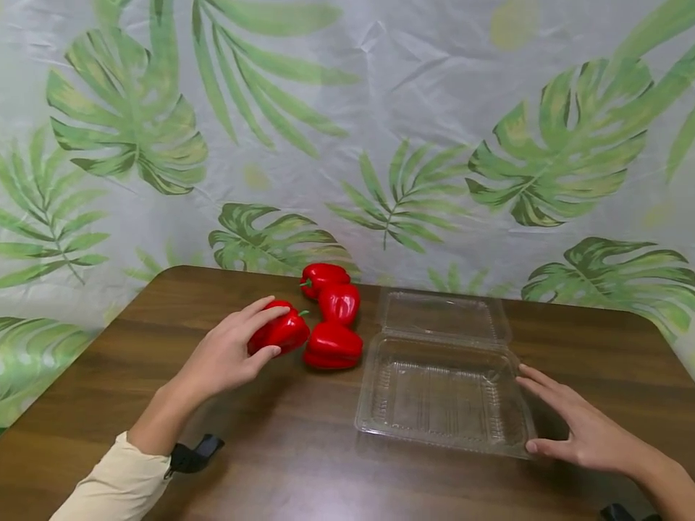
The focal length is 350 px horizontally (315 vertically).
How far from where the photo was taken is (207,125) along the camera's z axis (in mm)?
537

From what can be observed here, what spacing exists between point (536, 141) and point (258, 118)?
1.271 feet

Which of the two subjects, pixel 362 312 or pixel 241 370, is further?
pixel 362 312

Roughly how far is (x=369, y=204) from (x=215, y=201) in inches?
10.82

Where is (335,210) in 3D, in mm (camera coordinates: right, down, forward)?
(-20, -95, 603)

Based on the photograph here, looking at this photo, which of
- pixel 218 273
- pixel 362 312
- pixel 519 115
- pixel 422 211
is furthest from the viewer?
pixel 218 273

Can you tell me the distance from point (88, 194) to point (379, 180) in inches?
17.72

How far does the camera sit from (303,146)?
1.713 ft

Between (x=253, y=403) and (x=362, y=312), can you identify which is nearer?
(x=253, y=403)

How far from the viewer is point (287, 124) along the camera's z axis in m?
0.50

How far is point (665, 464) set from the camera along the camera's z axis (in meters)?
0.33

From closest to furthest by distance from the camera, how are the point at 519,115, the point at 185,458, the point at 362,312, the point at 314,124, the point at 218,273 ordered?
1. the point at 185,458
2. the point at 519,115
3. the point at 314,124
4. the point at 362,312
5. the point at 218,273

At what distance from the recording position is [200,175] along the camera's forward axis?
60.5 cm

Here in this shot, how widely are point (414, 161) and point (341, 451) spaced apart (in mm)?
459

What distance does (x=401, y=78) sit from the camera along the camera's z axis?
17.16 inches

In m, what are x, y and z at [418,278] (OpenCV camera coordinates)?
(0.146, 0.040, 0.706)

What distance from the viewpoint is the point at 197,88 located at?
1.647 ft

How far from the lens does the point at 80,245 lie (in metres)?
0.57

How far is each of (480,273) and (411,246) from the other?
15.1 cm

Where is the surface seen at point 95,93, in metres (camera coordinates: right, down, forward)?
(-0.357, -0.263, 0.522)

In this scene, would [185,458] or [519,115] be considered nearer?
[185,458]

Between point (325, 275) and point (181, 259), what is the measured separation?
1.064ft

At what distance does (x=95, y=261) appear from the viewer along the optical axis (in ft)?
1.94
